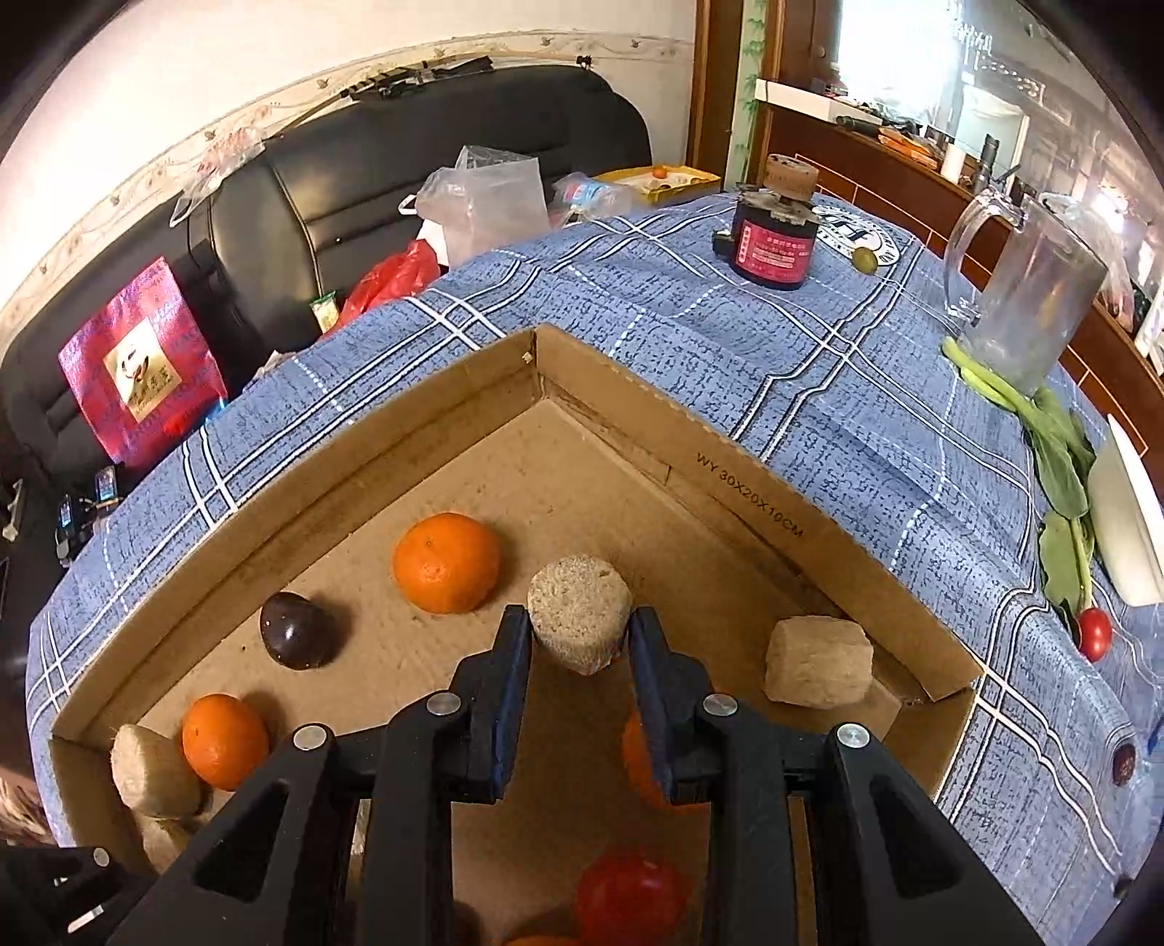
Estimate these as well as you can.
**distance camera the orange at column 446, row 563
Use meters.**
0.123 meters

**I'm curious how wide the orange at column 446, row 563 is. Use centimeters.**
3.1 centimeters

